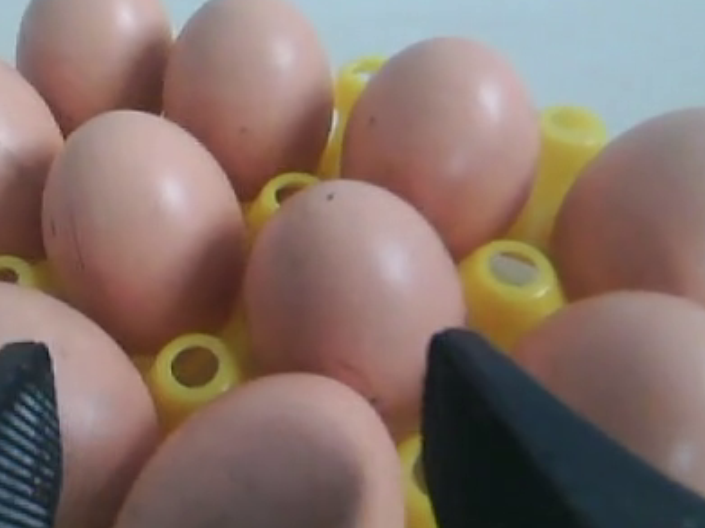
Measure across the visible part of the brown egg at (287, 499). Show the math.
Physical size ≈ 4.2 cm
Endpoints: (128, 499), (401, 499)
Apparent size = 401 - 128 = 273 px
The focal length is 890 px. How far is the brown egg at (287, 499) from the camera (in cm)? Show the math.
Depth = focal length × physical size / apparent size = 890 × 4.2 / 273 = 13.7 cm
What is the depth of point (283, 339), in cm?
16.0
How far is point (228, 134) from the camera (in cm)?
20.5
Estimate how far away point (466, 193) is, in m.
0.184
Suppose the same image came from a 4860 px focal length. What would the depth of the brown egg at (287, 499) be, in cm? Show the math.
Depth = focal length × physical size / apparent size = 4860 × 4.2 / 273 = 74.8 cm
